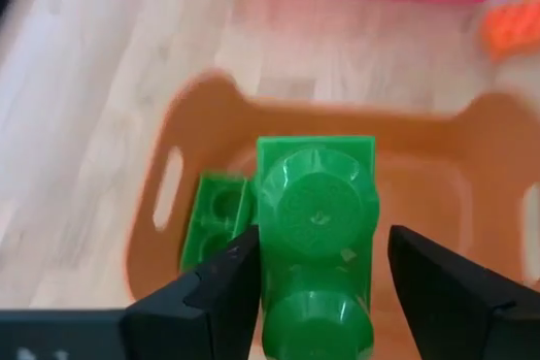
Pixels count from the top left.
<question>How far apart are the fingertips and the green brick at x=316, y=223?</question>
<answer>My estimate: 30 mm.</answer>
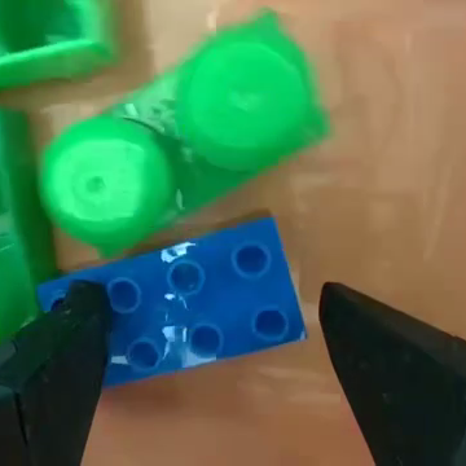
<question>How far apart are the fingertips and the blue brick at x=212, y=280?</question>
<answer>My estimate: 18 mm.</answer>
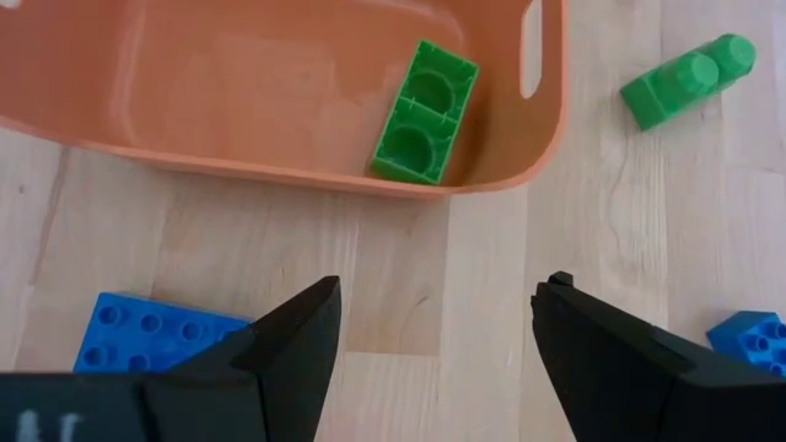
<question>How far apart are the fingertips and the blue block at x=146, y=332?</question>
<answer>My estimate: 123 mm.</answer>
